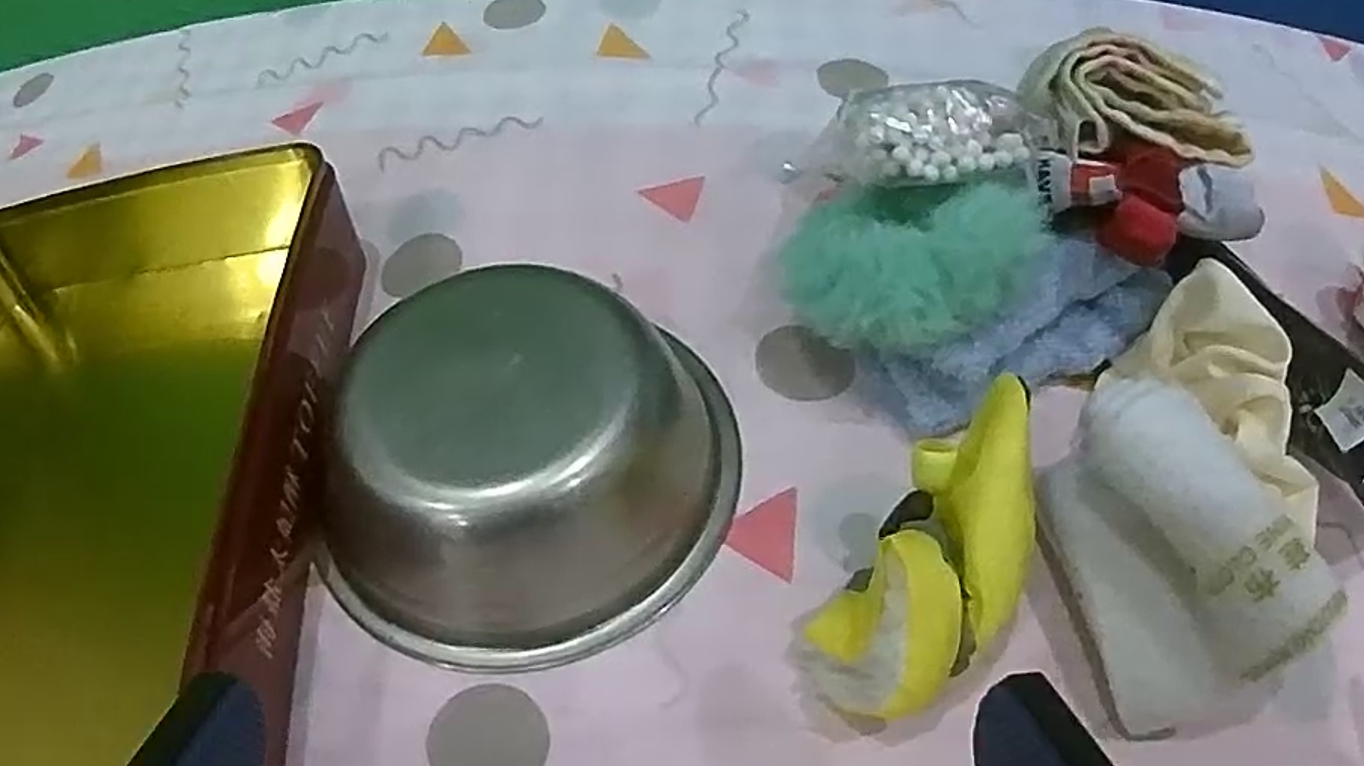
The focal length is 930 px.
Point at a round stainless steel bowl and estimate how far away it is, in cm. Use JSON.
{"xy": [529, 456], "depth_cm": 22.5}
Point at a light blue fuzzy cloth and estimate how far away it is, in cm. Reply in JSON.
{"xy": [1003, 336], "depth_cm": 24.8}
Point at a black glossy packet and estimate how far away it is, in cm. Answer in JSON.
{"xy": [1349, 396], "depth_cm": 21.2}
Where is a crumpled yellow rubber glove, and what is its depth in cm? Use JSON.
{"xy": [928, 562], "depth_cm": 18.9}
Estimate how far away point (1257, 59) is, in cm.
37.8
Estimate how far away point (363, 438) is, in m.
0.233
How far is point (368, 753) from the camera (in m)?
0.223
